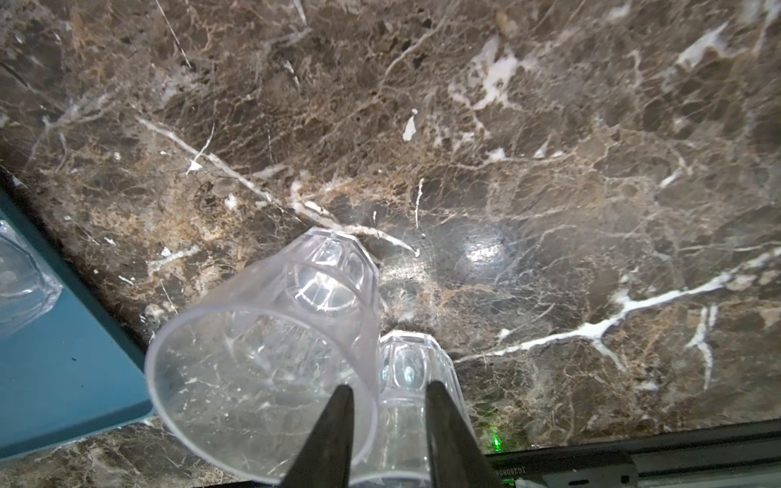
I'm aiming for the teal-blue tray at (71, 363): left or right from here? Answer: The teal-blue tray at (71, 363)? left.
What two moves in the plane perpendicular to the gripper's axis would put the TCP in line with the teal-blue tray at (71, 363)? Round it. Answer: Go 25 centimetres left and 9 centimetres down.
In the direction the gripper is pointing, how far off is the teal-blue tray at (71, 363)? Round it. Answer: Roughly 9 centimetres ahead of the tips.
